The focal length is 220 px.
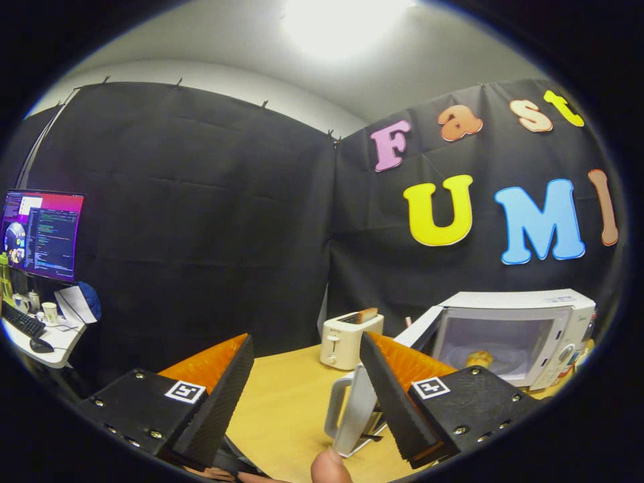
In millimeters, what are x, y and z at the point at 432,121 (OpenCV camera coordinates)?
(552, -680, 822)

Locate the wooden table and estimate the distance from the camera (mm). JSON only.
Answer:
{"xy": [287, 402], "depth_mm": 373}

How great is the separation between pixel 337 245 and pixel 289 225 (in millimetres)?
291

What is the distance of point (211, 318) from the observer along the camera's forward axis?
2.507ft

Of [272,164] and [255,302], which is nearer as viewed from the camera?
[255,302]

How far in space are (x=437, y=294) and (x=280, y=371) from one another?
2.057 ft

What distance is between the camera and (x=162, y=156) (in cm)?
68.3

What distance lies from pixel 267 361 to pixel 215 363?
664 millimetres

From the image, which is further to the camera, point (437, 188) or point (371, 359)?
point (437, 188)

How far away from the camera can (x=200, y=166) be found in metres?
0.80

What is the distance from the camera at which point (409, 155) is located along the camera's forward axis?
0.92 meters

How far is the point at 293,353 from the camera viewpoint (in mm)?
698

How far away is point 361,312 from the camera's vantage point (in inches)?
24.16

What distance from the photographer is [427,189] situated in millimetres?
825

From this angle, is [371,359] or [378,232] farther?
[378,232]

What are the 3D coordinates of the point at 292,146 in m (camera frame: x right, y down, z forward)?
(-0.157, -0.607, 1.110)

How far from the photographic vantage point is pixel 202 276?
76.9 cm

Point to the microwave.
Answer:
(515, 335)

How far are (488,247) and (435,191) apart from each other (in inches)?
13.29
